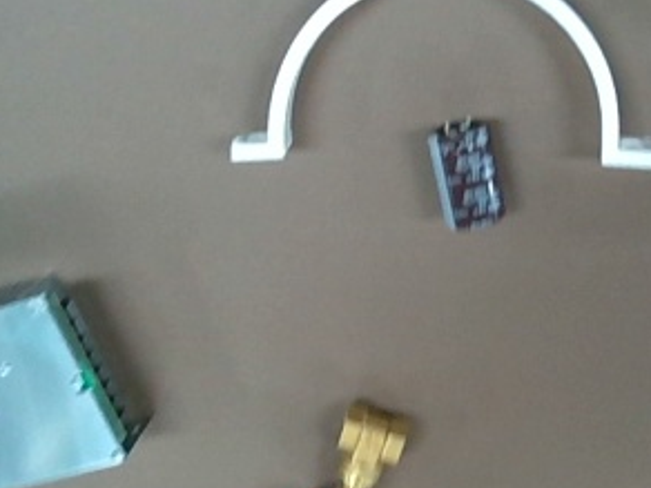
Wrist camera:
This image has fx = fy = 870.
sensor-to-pixel x=16, y=27 distance: 43.3 cm
pixel x=181, y=112 → pixel x=643, y=143 length: 22.3 cm
pixel x=420, y=466 camera range: 48.7 cm
pixel x=603, y=252 z-depth: 42.5 cm
viewer distance to pixel x=268, y=281: 46.1 cm
